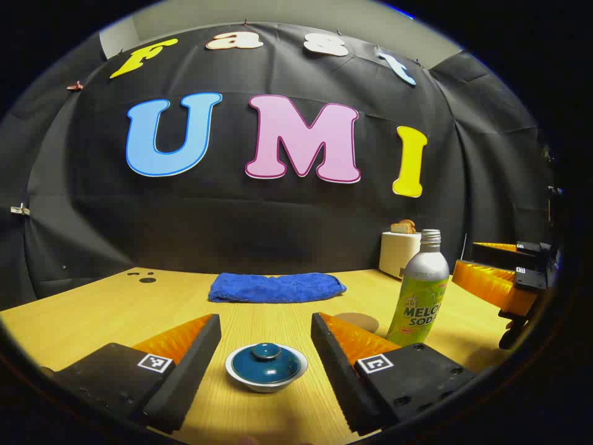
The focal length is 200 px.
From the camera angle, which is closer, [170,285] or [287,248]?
[170,285]

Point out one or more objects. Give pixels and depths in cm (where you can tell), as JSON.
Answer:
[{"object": "round tan coaster", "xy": [357, 321], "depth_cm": 32.8}, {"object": "table", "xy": [76, 309]}, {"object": "teacup", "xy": [266, 368]}, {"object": "bottle", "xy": [421, 289], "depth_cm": 16.7}, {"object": "folded blue cloth", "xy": [277, 287], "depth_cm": 46.5}]

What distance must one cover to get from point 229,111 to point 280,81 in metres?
0.23

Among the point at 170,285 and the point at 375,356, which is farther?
the point at 170,285

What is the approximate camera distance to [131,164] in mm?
443

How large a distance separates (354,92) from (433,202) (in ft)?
1.86

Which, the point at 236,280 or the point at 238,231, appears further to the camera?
the point at 238,231

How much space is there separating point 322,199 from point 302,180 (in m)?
0.09

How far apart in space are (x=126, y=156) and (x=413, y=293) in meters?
0.79

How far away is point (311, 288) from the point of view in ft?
1.56

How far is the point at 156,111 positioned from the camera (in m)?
0.44

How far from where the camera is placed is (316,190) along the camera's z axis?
0.60 m

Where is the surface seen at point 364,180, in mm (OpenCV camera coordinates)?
(234, -161, 628)

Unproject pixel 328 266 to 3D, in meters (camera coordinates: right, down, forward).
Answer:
(0.116, 0.170, 0.668)

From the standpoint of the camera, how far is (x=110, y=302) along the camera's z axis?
25.6cm

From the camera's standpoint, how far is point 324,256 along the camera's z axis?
657 mm

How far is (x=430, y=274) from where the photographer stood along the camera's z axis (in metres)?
0.16

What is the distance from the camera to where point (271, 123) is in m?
0.54
